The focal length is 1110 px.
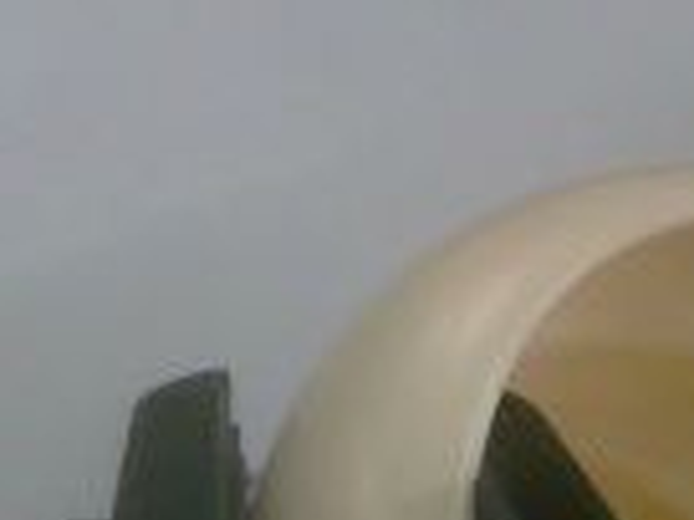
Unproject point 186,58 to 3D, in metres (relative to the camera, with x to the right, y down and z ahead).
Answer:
(-0.048, -0.058, 0.332)

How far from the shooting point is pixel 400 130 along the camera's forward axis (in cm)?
34.5

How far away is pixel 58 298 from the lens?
0.26 m

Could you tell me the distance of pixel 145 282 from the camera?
0.27 m

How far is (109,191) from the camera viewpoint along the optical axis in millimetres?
288

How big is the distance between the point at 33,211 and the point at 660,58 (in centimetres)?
24.6

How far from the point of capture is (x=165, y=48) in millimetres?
332

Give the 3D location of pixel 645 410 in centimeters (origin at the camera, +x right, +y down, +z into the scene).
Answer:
(3.6, 1.9, 13.8)

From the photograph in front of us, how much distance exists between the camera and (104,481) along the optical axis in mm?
233

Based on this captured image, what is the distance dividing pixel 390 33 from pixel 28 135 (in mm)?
134

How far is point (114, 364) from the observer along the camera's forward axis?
0.25m

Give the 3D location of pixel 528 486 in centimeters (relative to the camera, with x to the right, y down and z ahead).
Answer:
(1.3, 1.7, 8.1)

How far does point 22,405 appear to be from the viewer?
9.39 inches

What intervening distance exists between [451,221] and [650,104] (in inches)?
4.40

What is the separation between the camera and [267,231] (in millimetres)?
298

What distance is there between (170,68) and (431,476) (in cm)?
26.6

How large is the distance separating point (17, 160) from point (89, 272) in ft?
0.13
